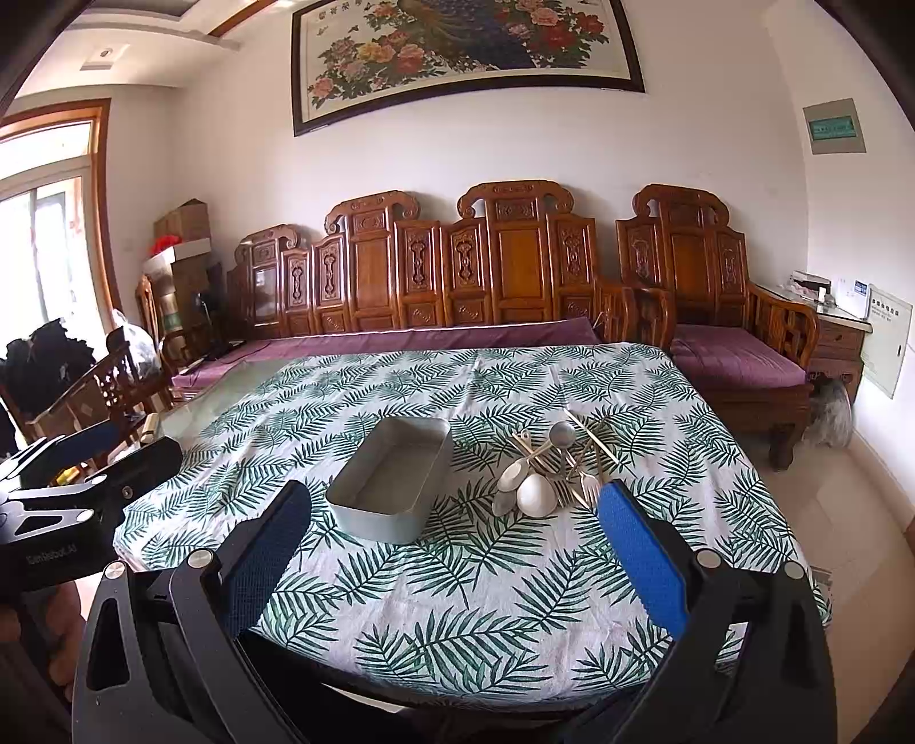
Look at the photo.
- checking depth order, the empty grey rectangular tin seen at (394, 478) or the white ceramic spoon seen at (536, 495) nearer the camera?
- The white ceramic spoon is nearer.
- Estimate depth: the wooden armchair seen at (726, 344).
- Maybe 105.5 centimeters.
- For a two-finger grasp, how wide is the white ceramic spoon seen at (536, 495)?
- roughly 5.1 centimeters
